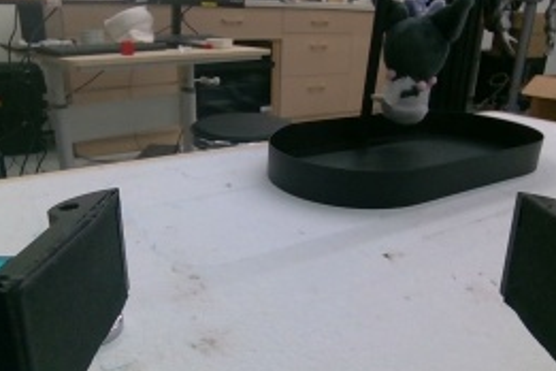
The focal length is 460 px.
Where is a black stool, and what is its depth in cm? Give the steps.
Pixel: (222, 131)
Endpoints: (192, 134), (287, 122)
Size in the image = sqrt((287 - 192)**2 + (134 - 122)**2) = 96 px
Real size ~ 29.6 cm
Distance = focal length * real size / size in the image = 460 * 29.6 / 96 = 141.8 cm
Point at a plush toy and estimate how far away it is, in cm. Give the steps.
Pixel: (422, 30)
Endpoints: (383, 114), (431, 4)
Size in the image = sqrt((431 - 383)**2 + (114 - 4)**2) = 120 px
Real size ~ 11.1 cm
Distance = focal length * real size / size in the image = 460 * 11.1 / 120 = 42.5 cm
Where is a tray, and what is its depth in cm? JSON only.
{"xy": [375, 173], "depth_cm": 33.2}
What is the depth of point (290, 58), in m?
2.92
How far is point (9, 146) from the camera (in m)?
2.41
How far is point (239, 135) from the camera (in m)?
1.27
